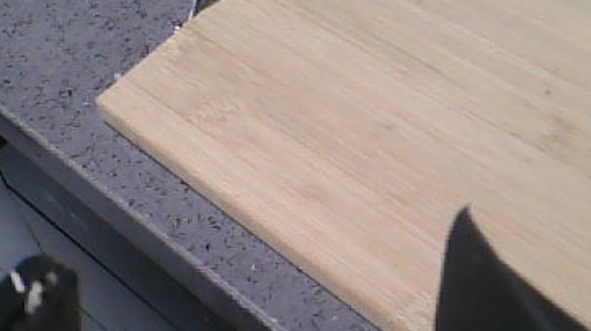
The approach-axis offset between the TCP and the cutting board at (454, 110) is 25.8cm.
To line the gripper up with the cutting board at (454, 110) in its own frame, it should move 9.9cm to the right and 7.3cm down.
